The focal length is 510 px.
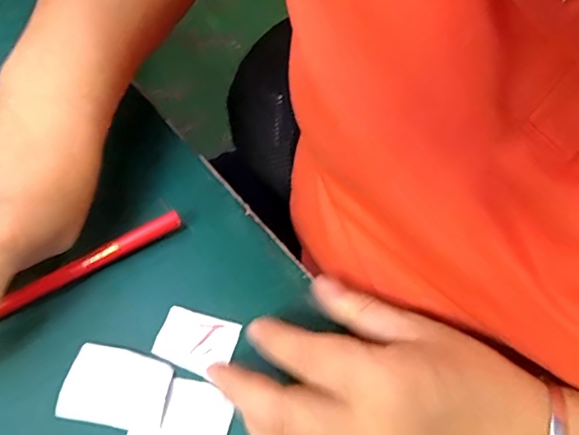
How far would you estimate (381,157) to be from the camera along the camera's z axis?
0.227 m

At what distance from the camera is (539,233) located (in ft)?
0.627

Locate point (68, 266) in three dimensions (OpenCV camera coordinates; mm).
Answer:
(-120, 27, 274)

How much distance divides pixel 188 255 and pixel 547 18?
21.6 centimetres

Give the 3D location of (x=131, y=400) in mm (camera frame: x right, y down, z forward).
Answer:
(-81, 94, 257)

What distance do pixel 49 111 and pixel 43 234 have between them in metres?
0.060

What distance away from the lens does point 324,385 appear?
210 mm

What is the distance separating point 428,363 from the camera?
0.676 ft

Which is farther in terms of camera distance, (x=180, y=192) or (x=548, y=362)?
(x=180, y=192)

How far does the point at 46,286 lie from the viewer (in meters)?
0.270

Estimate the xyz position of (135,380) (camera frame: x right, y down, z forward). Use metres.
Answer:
(-0.080, 0.084, 0.261)

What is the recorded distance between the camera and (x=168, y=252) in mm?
296

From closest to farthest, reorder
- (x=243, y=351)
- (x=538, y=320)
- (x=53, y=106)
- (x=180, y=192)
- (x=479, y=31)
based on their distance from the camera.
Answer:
(x=479, y=31) → (x=538, y=320) → (x=53, y=106) → (x=243, y=351) → (x=180, y=192)

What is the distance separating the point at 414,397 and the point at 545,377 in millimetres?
73

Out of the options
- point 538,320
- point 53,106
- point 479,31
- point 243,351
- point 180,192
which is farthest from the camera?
point 180,192

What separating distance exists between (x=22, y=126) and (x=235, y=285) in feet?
0.445

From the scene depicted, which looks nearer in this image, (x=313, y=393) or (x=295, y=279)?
(x=313, y=393)

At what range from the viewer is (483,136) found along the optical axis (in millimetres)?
195

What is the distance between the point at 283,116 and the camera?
1.402ft

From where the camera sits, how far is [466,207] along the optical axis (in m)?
0.209

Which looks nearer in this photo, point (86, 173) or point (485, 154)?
point (485, 154)

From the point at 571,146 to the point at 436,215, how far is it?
0.199ft
